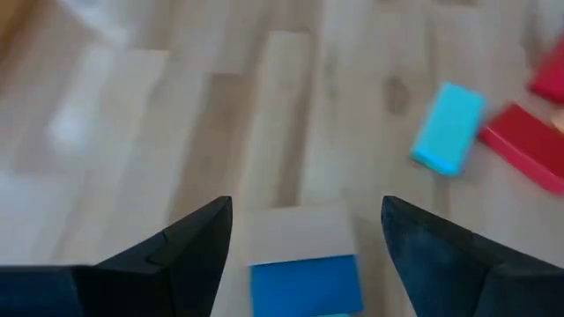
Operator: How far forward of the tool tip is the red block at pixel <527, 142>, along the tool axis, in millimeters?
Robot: 79 mm
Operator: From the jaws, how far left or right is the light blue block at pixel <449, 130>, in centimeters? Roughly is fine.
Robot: Right by 10 cm
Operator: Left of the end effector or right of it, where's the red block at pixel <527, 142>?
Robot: Right
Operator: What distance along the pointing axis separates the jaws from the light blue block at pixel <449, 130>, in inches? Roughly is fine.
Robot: 3 in
